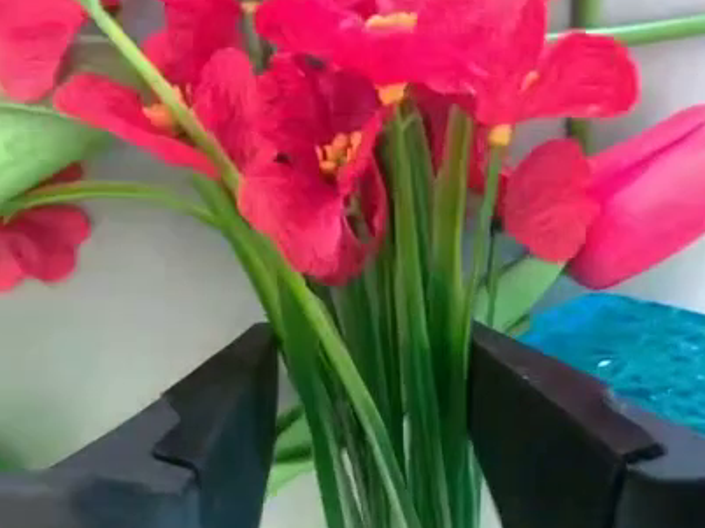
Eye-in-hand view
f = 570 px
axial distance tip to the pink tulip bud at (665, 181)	13mm
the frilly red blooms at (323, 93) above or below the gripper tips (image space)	above
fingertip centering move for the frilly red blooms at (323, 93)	8mm left, 49mm up
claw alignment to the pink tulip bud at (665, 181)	60mm right, 31mm up
